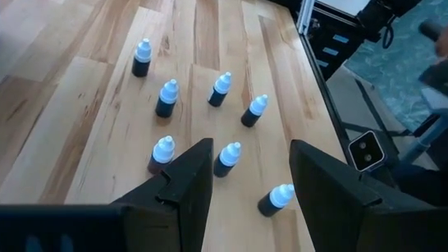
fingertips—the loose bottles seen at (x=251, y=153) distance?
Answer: 21.1 cm
